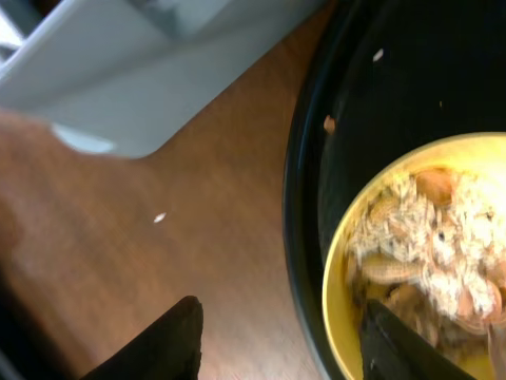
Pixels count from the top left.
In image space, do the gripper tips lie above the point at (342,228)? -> no
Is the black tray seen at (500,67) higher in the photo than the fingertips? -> yes
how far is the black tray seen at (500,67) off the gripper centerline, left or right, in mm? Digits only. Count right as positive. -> 107
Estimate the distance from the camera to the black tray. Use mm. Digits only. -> 164
